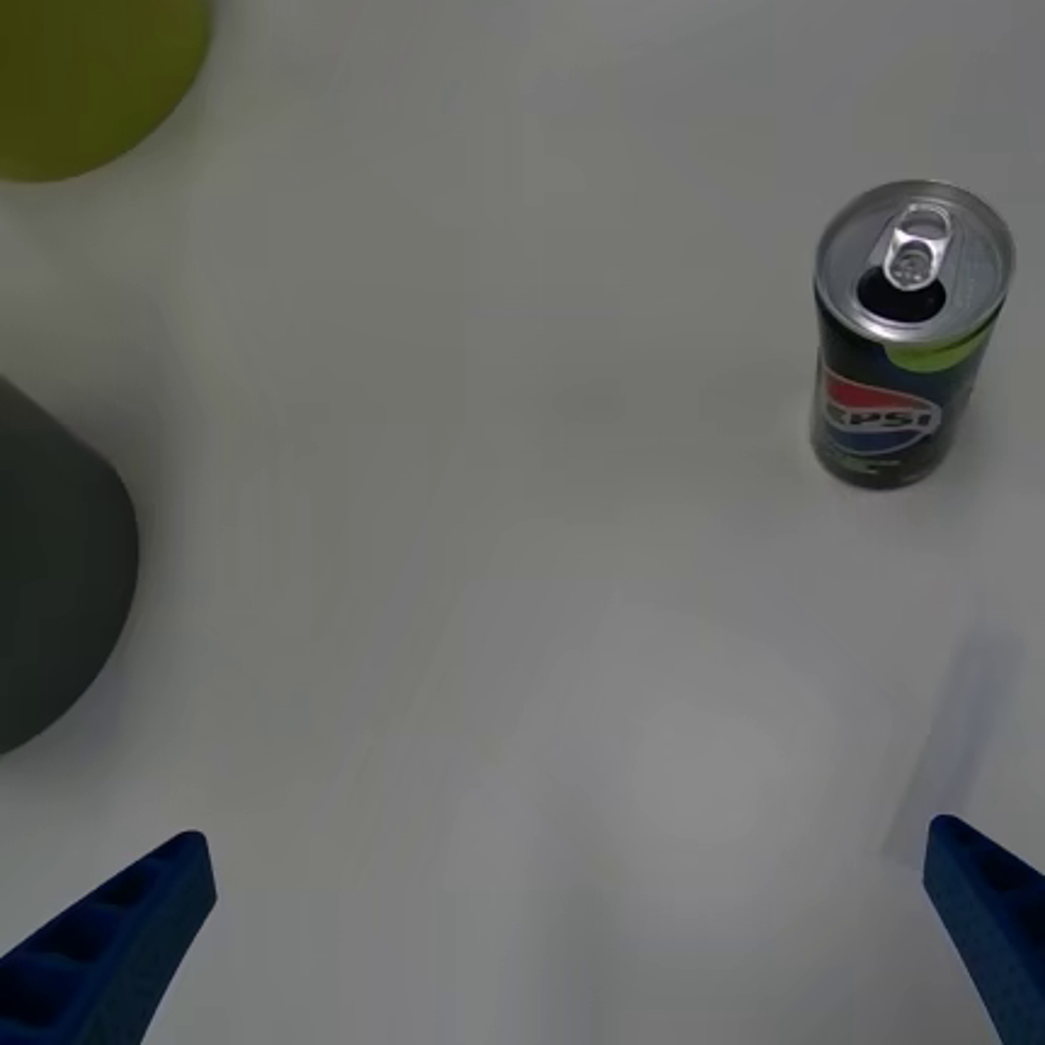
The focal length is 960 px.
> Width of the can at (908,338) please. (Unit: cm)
4.7
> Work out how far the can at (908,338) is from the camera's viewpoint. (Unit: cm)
25.1
